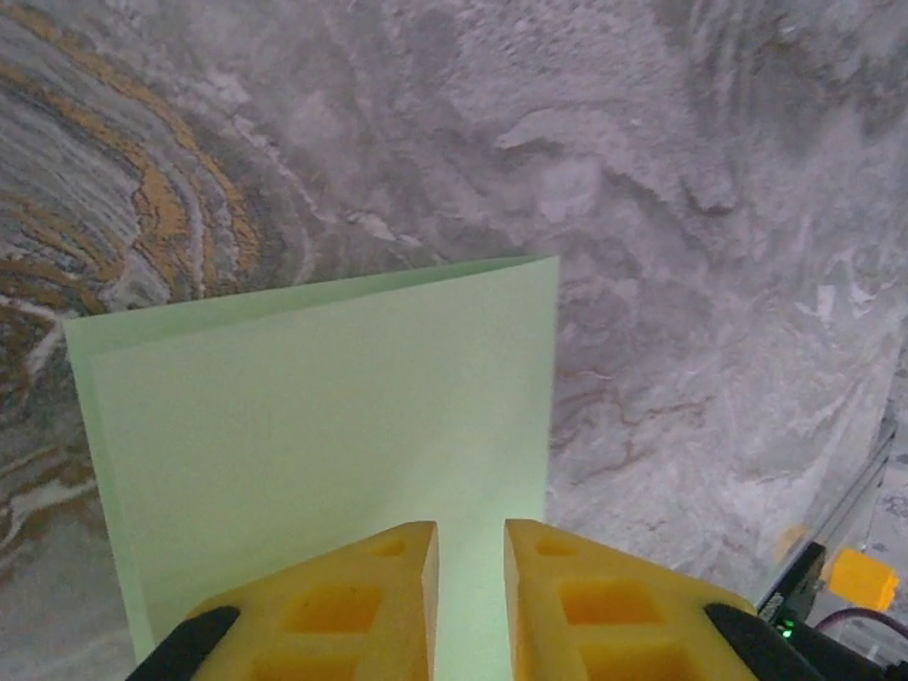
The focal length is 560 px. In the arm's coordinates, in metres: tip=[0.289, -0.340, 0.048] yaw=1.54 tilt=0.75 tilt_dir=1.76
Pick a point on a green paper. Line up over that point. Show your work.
Green paper: pixel (273, 426)
Going straight down, the gripper lands at: (367, 478)
Error right in the picture ~ -0.019 m
Error up in the picture ~ 0.018 m
Picture right, in the arm's axes = (cos(yaw), sin(yaw)) = (cos(1.54), sin(1.54)) = (0.031, 1.000)
Picture up, in the arm's axes = (-sin(yaw), cos(yaw)) = (-1.000, 0.031)
Move = error right * picture right + error up * picture up = -0.019 * (0.031, 1.000) + 0.018 * (-1.000, 0.031) = (-0.019, -0.018) m
Target = tip + move = (0.289, -0.340) + (-0.019, -0.018) = (0.270, -0.358) m
Distance to move = sqrt((-0.019)**2 + (-0.018)**2) = 0.026 m
Lined up before moving (within 0.02 m)? 0.026 >= 0.02, so no
